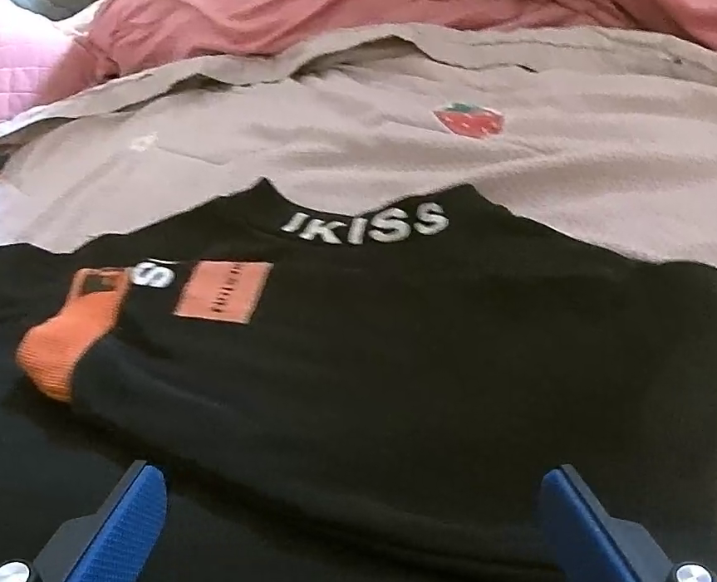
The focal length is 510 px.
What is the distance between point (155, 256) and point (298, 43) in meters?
0.329

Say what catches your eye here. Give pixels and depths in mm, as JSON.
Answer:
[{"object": "bed sheet", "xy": [606, 137], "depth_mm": 326}, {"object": "black sweater", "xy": [400, 386], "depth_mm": 204}]

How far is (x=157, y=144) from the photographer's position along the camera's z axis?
0.447 m

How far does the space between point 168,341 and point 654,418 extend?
218 mm

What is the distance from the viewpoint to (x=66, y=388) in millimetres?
218

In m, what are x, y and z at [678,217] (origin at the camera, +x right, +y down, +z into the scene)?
(0.193, -0.048, 0.263)

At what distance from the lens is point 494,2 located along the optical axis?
0.491 meters

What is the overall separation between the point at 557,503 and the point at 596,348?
115 mm

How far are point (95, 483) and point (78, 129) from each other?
18.41 inches

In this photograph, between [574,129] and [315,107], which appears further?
[315,107]

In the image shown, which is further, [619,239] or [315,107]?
[315,107]

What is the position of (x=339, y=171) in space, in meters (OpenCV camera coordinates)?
(-0.013, -0.084, 0.349)

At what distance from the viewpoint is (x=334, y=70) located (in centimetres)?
49.1

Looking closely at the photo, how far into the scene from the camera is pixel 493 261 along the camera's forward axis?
25.2 centimetres

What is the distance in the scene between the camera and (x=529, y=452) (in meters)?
0.172

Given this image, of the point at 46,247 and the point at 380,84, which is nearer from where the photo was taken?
the point at 46,247

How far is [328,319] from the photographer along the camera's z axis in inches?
9.34

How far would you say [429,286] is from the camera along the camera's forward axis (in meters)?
0.247
